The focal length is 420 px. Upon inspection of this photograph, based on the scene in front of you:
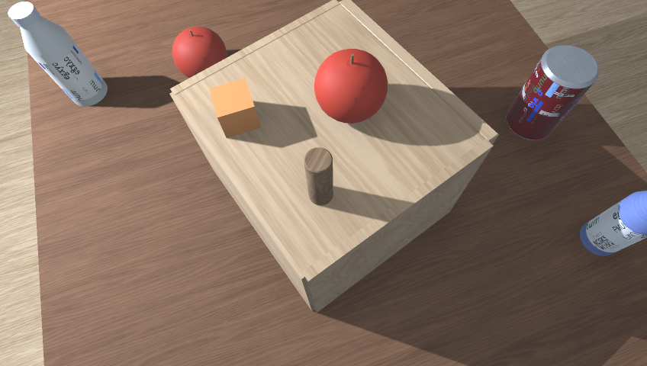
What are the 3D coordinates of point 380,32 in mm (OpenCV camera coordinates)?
(63, -167, 461)

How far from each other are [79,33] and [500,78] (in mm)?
693

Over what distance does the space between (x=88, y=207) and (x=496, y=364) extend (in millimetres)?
548

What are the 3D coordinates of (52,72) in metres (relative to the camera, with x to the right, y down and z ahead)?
(-0.369, -0.151, 0.567)

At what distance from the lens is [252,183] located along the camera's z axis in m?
0.38

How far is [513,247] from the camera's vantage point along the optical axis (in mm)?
523

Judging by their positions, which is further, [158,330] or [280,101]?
[158,330]

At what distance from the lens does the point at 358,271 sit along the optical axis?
17.86 inches

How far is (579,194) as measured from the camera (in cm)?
55.1

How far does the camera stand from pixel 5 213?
1.43 m

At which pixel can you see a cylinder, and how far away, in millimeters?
(319,175), 318 millimeters

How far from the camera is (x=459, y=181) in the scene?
424mm

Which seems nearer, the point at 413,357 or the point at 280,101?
the point at 280,101

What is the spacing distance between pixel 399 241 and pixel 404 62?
7.77 inches

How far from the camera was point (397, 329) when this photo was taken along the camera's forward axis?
1.589ft

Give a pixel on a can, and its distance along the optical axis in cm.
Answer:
(552,91), 49.9 cm

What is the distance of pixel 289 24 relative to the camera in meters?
0.47

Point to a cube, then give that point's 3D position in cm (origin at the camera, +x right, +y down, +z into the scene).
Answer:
[234,107], at (-8.1, -6.8, 37.9)

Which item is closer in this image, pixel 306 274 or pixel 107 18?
pixel 306 274

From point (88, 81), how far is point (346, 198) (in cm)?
45.8

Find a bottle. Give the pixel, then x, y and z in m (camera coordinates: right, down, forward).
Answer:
(59, 56), at (-0.349, -0.168, 0.549)
